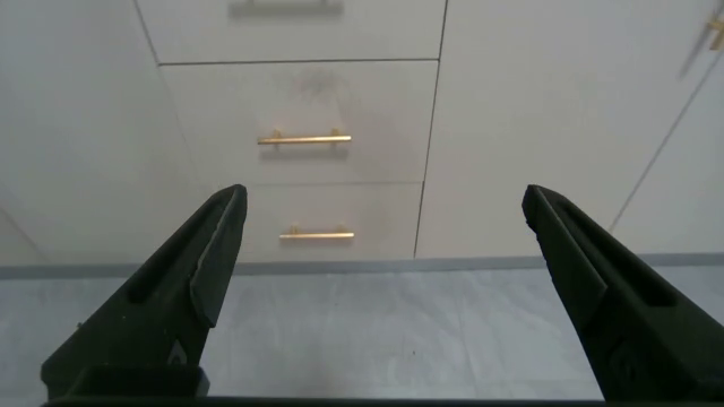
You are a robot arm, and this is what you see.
The vector from pixel (442, 84) to the bottom drawer handle seen at (317, 235) has a length of 412 millimetres.
The distance from the camera to the bottom drawer handle seen at (317, 235) is 816 millimetres.
From where the picture was taken, pixel (442, 84) is about 594 millimetres away.
Seen from the camera, pixel (85, 191) lies at a depth of 723 millimetres.
The depth of pixel (362, 334) exceeds that of pixel (95, 35) by 324 millimetres.
Pixel (279, 366) lies at roughly 790 millimetres from the camera.
